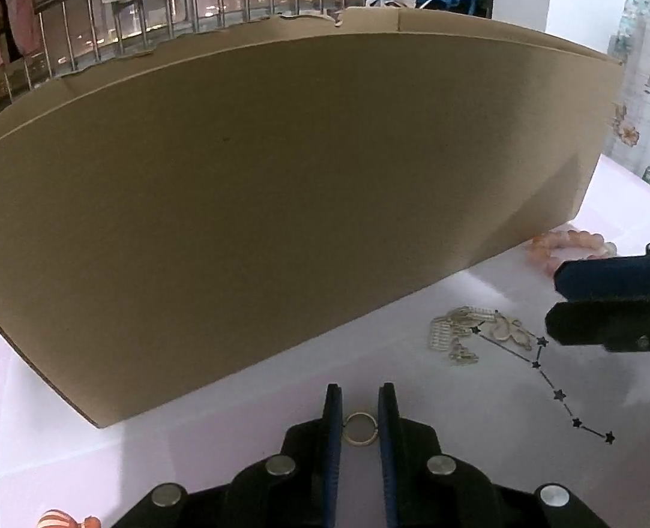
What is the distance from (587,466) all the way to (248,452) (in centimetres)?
12.6

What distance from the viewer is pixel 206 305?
11.1 cm

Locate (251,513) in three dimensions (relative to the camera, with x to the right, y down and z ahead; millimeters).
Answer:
(-16, 48, 59)

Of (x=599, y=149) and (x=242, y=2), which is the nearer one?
(x=599, y=149)

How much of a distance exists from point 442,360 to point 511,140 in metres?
0.094

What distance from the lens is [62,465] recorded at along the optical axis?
0.107 meters

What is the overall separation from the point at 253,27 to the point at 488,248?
0.787 ft

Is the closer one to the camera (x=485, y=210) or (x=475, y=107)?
(x=475, y=107)

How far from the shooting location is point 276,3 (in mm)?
1831

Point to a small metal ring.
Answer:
(359, 428)

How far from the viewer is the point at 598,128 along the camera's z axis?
6.06 inches

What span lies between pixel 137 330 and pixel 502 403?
13.1 cm

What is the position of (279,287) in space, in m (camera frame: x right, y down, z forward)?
(-0.015, 0.008, 0.122)

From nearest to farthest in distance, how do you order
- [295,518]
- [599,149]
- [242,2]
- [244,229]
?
[295,518] < [244,229] < [599,149] < [242,2]

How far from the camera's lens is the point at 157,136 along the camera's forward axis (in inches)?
2.91

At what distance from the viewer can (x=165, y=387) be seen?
0.124 metres

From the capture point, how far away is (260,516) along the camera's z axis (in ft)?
0.191

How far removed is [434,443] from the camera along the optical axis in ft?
0.277
